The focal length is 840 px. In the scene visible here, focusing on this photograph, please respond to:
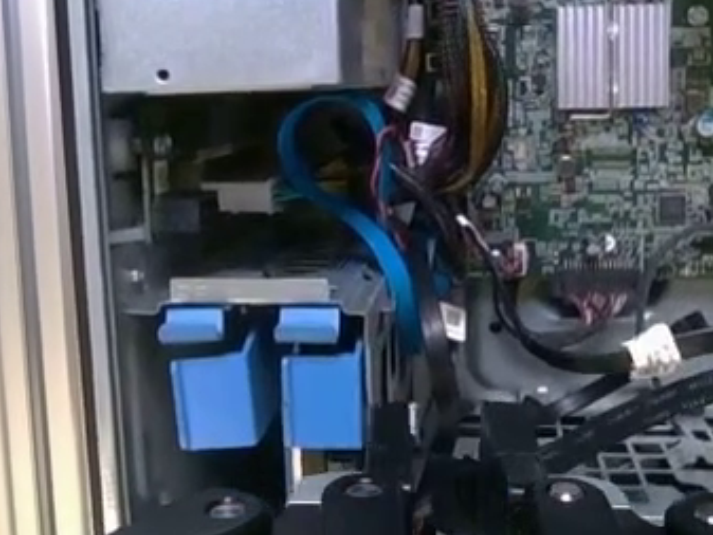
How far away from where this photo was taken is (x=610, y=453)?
32.8cm

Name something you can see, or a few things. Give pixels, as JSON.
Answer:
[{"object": "blue wire", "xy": [288, 151]}]

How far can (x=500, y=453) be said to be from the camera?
0.14 meters

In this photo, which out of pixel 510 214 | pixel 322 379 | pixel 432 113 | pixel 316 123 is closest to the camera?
pixel 322 379

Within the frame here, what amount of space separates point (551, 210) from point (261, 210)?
0.429 ft

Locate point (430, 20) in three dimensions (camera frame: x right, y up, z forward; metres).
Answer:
(0.030, 0.101, 0.334)

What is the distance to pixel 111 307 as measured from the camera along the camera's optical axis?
0.743ft

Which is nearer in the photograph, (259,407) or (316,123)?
(259,407)

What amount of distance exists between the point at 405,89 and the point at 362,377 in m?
0.14

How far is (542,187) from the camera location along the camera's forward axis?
0.34 m

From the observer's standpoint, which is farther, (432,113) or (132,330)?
(432,113)

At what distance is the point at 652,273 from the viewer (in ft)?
1.11

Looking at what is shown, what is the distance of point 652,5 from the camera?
0.31m

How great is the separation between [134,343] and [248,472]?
0.11m

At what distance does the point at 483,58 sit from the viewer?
0.858 feet

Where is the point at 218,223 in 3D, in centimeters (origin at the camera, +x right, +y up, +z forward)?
(-4.6, 1.5, 28.0)

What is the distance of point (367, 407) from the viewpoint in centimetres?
23.1

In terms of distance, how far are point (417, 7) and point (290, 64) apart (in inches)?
5.92
